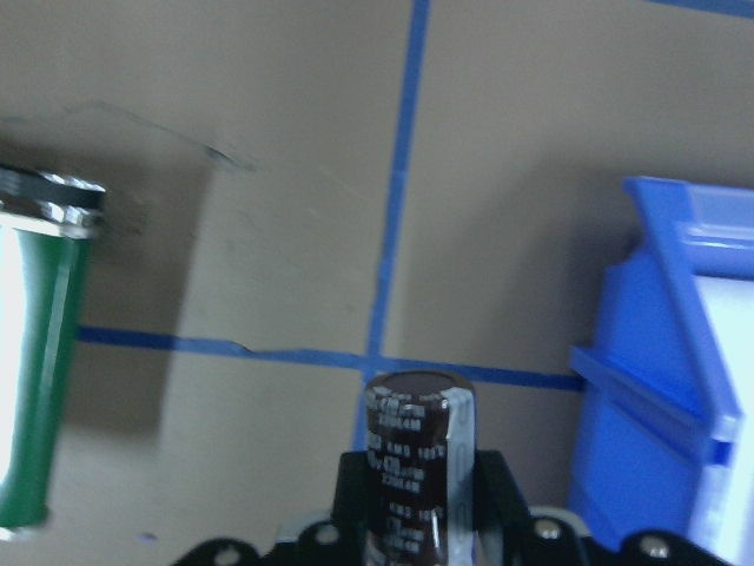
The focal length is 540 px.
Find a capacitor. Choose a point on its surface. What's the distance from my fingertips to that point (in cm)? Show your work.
Where the fingertips would meet: at (420, 484), depth ≈ 16.0 cm
Capacitor: at (420, 412), depth ≈ 13.5 cm
Ahead = object depth - fingertip depth = 13.5 - 16.0 = -2.5 cm
Right of the fingertips ≈ -0.2 cm
Down from the fingertips ≈ -2.7 cm
Distance = sqrt(ahead^2 + right^2 + down^2) = sqrt((-2.5)^2 + (-0.2)^2 + (-2.7)^2) = 3.7 cm
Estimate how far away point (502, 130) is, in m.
0.322
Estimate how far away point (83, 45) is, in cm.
29.9
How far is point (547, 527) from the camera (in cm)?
11.2
